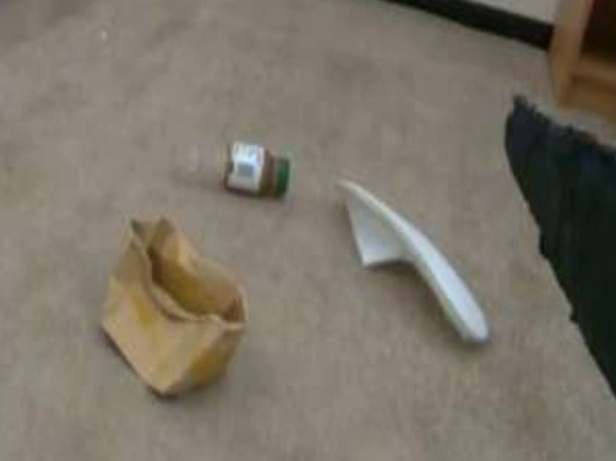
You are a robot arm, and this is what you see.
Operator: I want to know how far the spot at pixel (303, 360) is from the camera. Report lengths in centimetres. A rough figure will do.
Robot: It's about 77 centimetres away.
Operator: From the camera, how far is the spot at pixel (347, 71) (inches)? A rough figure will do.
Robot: It's roughly 56 inches from the lens.
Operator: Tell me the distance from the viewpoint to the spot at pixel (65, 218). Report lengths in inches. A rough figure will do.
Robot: Its depth is about 33 inches.
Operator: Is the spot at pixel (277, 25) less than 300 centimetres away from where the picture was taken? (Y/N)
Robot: Y
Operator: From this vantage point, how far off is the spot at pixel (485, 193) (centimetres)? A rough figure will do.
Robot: Approximately 115 centimetres.
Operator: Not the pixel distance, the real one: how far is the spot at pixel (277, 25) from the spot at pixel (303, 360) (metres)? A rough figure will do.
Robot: Somewhere around 0.90 metres.
